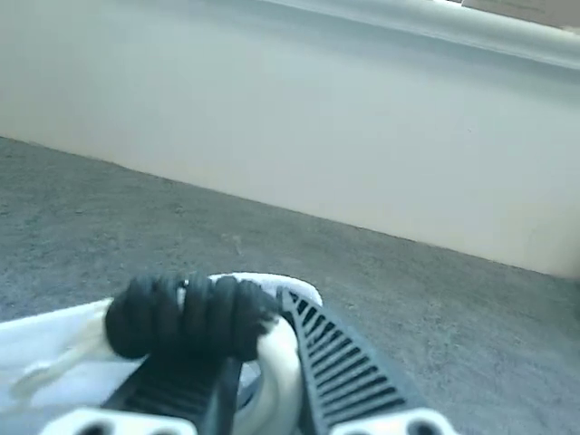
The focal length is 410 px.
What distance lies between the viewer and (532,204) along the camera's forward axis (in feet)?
1.663

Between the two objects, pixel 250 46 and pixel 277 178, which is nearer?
pixel 250 46

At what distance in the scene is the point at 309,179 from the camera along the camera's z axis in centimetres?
52.1

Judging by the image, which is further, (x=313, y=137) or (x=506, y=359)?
(x=313, y=137)

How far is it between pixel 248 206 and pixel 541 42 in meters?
0.379

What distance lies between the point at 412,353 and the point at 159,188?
37.4 centimetres

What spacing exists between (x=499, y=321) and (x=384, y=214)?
0.182 m

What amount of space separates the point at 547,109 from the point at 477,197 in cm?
12.3

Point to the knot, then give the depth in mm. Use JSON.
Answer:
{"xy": [191, 315], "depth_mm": 100}

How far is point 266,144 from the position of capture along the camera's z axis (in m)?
0.504

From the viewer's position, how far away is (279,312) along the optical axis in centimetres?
11.3

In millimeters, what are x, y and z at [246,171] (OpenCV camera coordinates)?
(-69, -60, 527)

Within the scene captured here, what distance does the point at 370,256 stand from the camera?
484 millimetres

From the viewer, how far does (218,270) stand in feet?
1.378

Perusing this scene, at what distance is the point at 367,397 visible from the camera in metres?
0.085

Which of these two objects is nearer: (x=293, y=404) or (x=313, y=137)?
(x=293, y=404)

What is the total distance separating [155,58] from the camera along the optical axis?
47.0cm

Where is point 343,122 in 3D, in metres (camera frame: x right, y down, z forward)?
(0.050, -0.112, 0.482)
